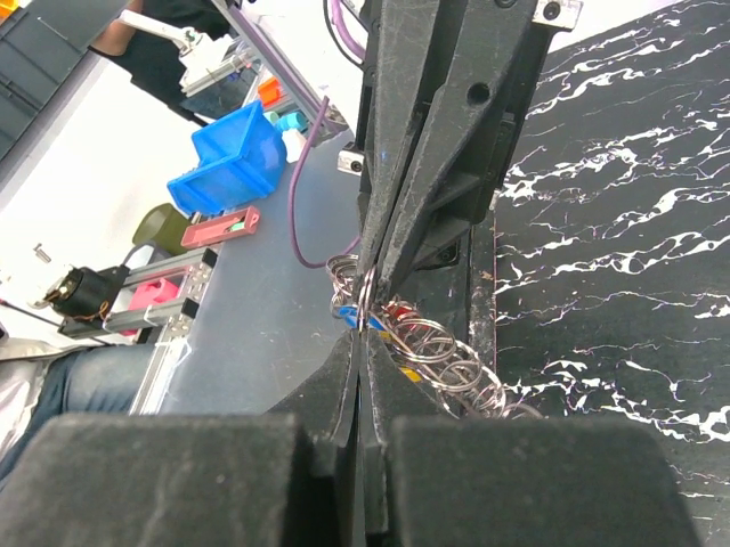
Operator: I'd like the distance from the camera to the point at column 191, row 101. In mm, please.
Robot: Depth: 1491 millimeters.
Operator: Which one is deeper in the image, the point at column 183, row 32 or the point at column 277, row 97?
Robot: It would be the point at column 183, row 32.
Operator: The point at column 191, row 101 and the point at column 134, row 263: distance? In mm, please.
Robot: Best guess: 1031 millimeters.
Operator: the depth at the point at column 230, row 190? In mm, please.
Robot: The point at column 230, row 190 sits about 869 millimeters away.
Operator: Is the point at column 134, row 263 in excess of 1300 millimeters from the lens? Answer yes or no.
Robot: Yes.
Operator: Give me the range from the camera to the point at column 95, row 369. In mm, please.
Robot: Around 876 millimeters.
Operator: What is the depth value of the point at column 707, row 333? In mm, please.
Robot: 367 millimeters or so.
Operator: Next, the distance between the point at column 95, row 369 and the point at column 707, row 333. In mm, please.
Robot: 974 millimeters
